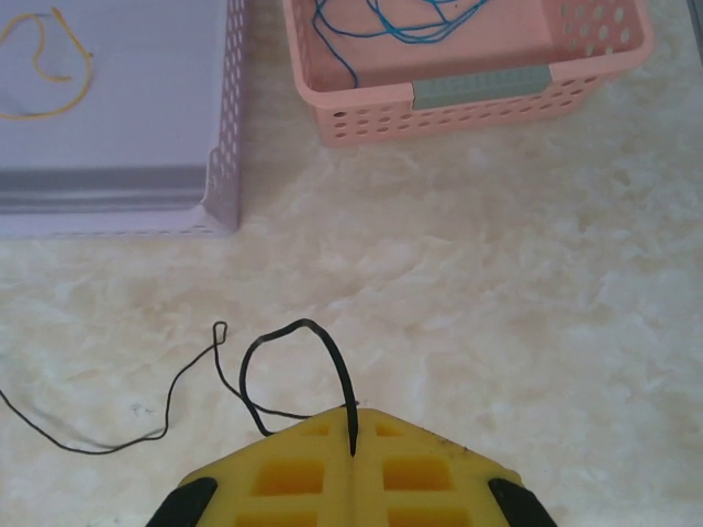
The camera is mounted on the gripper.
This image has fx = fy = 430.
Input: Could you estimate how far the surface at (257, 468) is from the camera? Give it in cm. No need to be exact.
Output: around 7 centimetres
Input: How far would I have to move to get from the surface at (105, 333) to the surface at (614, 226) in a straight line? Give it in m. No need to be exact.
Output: around 0.37 metres
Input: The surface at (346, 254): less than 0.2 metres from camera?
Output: no
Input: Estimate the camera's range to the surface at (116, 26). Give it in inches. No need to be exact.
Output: around 13 inches
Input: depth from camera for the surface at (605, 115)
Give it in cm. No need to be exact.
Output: around 33 centimetres
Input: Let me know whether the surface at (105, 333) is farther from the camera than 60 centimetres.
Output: no
